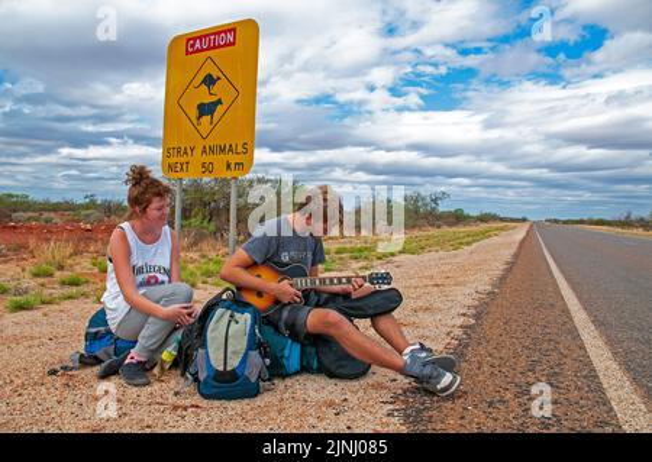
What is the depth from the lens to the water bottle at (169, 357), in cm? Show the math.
Opposite edges: (180, 331), (156, 378)
Physical span parallel to the image plane ≈ 38.9 cm
Apparent span = √((180 − 156)² + (378 − 331)²) = 53 px
Focal length ≈ 590 px
Distance from the camera = focal length × physical span / apparent span = 590 × 38.9 / 53 = 433.0 cm
